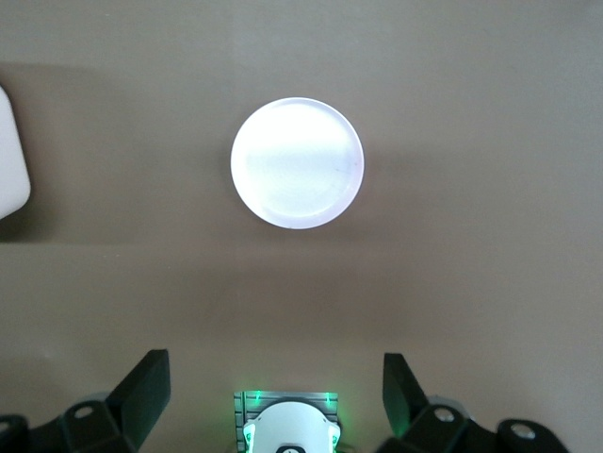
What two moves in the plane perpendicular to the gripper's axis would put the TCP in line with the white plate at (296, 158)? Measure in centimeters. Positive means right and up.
[0.3, 11.8]
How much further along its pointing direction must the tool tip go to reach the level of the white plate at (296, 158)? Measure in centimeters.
37.6
